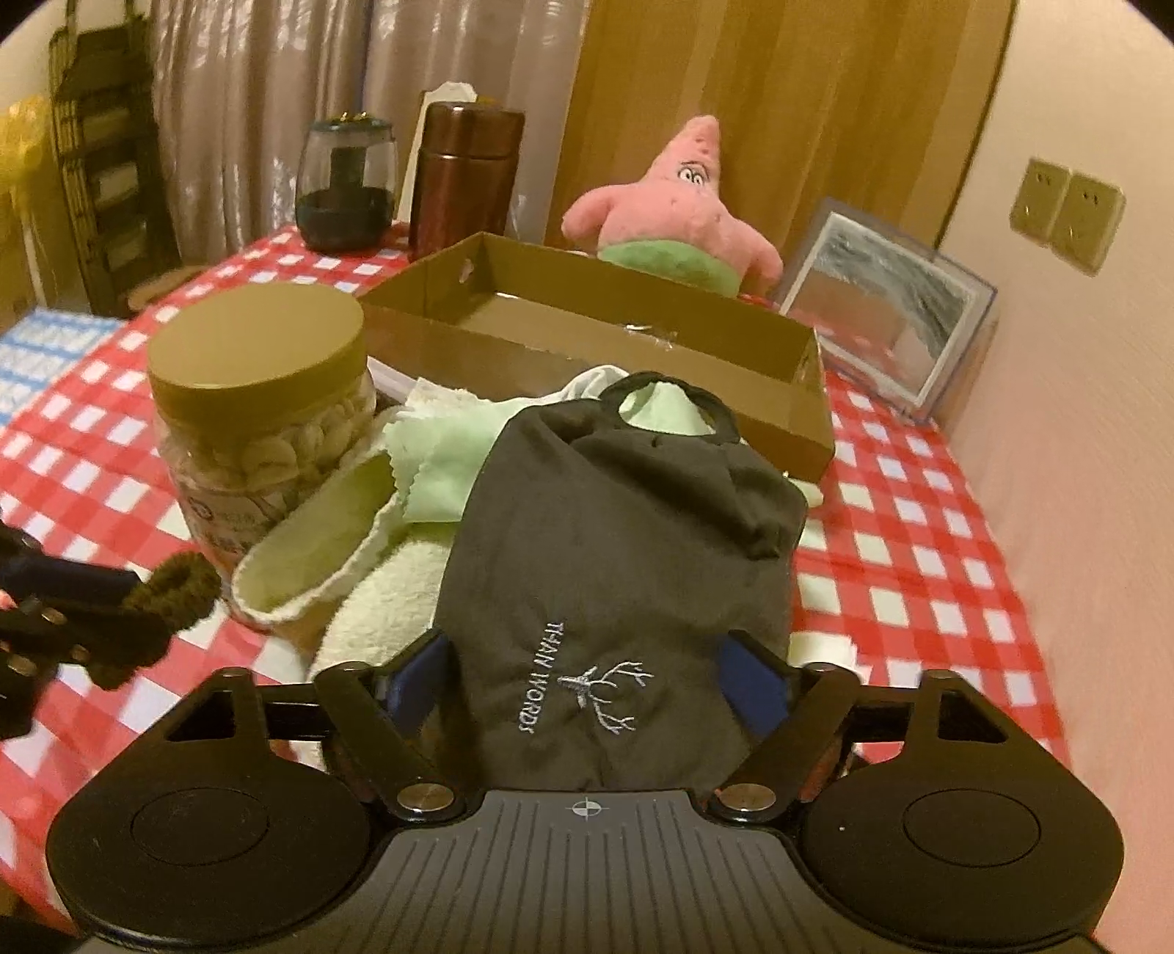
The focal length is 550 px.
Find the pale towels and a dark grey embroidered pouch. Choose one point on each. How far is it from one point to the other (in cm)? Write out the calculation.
Pale towels: at (382, 580), depth ≈ 19.1 cm
Dark grey embroidered pouch: at (624, 558), depth ≈ 16.3 cm
Offset in the image plane ≈ 8.7 cm
Depth offset = 19.1 − 16.3 = 2.8 cm
Total distance = √(offset in the image plane² + depth offset²) = √(8.7² + 2.8²) = 9.1 cm
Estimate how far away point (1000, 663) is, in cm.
28.8
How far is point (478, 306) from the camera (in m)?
0.498
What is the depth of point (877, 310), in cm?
49.6
